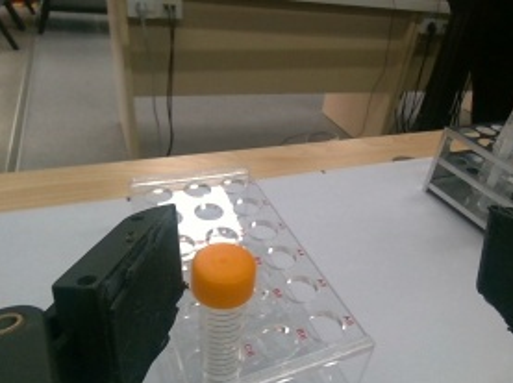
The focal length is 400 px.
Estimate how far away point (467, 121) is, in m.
1.552
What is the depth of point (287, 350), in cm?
16.7
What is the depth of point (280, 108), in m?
2.405
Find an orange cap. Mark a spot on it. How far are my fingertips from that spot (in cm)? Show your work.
Where the fingertips would meet: at (323, 228), depth ≈ 11.2 cm
Orange cap: at (225, 263), depth ≈ 12.9 cm
Ahead = object depth - fingertip depth = 12.9 - 11.2 = 1.7 cm
Right of the fingertips ≈ -3.0 cm
Down from the fingertips ≈ 1.1 cm
Distance = √(ahead² + right² + down²) = √(1.7² + (-3.0)² + 1.1²) = 3.6 cm
